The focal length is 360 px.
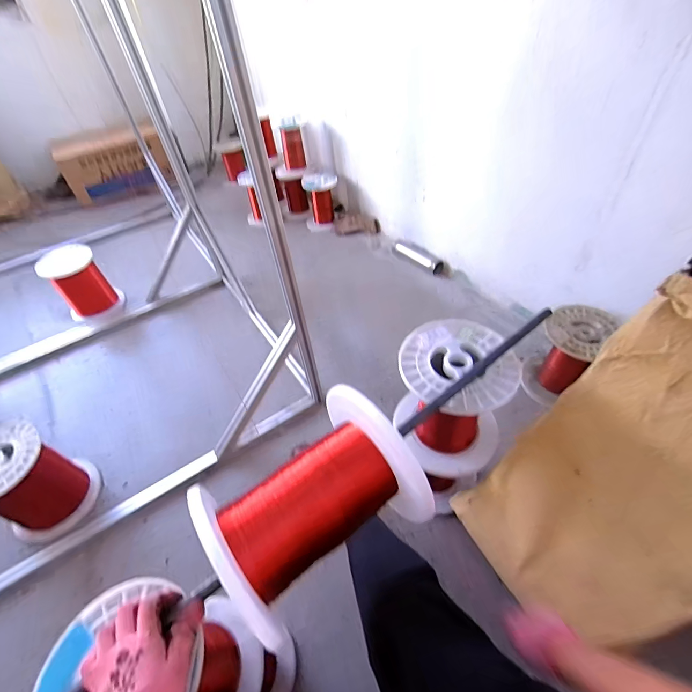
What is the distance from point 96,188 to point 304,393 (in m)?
2.02

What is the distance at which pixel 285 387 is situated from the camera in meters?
1.15

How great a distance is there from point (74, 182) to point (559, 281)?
2.56 m

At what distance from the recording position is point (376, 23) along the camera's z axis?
3.990 feet

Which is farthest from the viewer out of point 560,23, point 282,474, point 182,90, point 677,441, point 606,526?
point 182,90

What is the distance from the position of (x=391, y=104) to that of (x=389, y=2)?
26.8 centimetres

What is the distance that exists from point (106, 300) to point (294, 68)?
1.34m

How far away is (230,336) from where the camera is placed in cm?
136.7

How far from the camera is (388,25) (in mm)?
1178

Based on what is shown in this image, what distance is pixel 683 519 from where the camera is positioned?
49.7 cm

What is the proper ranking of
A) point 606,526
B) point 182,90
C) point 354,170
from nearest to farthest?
1. point 606,526
2. point 354,170
3. point 182,90

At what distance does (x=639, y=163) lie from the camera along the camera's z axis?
31.40 inches

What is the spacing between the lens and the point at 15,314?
1.57m

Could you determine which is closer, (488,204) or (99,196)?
(488,204)

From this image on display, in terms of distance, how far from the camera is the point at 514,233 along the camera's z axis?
1.15m

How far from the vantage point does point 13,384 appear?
1.27 meters

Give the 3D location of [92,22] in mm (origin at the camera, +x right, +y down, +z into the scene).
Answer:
(-1018, -1300, 1448)

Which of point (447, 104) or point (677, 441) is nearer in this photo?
point (677, 441)

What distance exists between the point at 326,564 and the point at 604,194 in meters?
1.08

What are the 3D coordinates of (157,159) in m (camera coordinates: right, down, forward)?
(-0.936, -0.928, 1.796)

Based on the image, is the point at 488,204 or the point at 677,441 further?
the point at 488,204

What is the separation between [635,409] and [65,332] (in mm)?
1785

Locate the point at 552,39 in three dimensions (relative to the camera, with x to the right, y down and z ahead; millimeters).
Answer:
(481, -711, 838)
